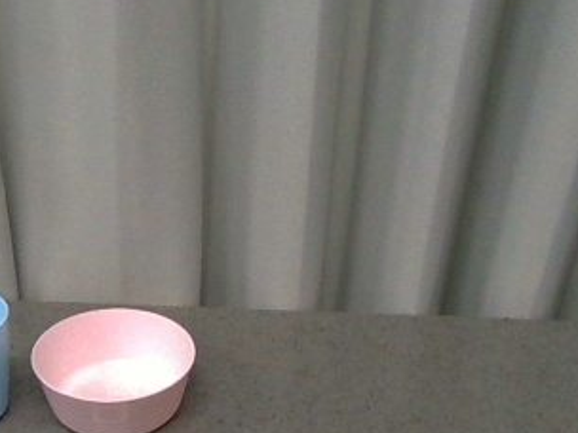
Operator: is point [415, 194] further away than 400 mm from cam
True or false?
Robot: true
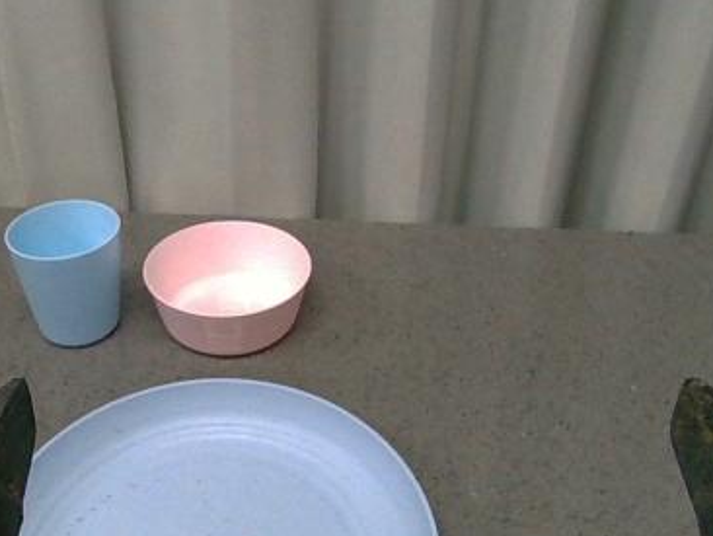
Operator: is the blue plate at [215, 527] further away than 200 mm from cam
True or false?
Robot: true
